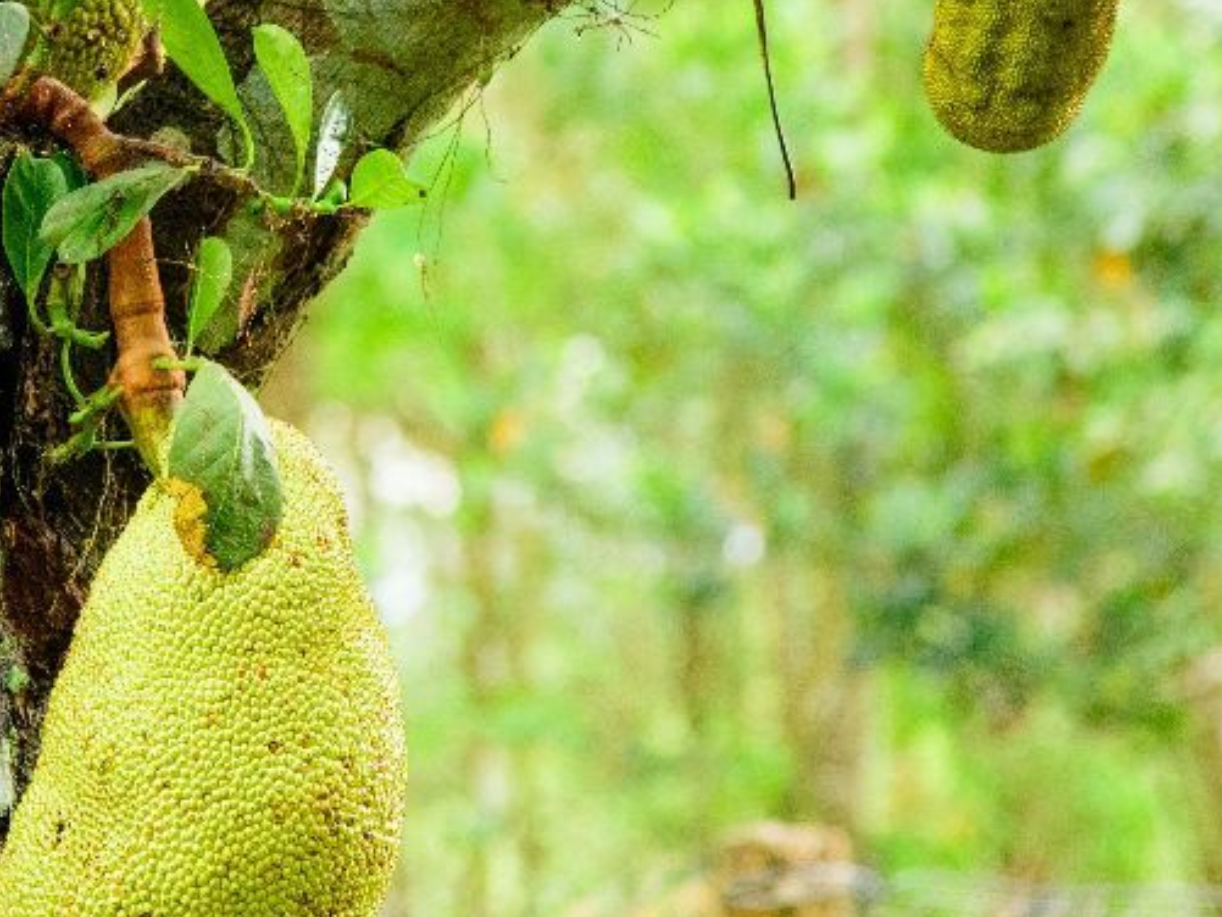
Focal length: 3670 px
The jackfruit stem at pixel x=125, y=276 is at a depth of 1.96 m.
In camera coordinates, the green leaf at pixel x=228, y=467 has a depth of 1.82 m.
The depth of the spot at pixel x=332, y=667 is 1.85 m.
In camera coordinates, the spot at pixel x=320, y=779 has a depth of 1.82 m.
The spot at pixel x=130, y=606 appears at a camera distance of 1.86 m.
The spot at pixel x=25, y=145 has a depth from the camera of 1.94 m.
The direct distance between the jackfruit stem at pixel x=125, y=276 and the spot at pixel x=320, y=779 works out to 0.30 m.
